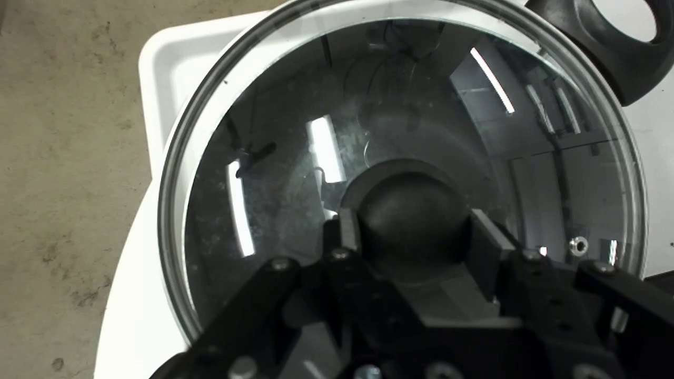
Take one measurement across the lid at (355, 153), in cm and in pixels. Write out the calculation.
True size ~ 23.9 cm
Edge pixels: (161, 183), (621, 113)
Size in the image = sqrt((621 - 161)**2 + (183 - 113)**2) = 465 px
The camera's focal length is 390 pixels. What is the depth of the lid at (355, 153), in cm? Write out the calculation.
Depth = focal length * true size / size in the image = 390 * 23.9 / 465 = 20.0 cm
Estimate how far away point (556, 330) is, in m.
0.086
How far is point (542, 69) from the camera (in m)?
0.207
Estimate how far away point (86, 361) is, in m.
1.041
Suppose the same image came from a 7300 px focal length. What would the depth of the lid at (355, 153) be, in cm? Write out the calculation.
Depth = focal length * true size / size in the image = 7300 * 23.9 / 465 = 375.2 cm
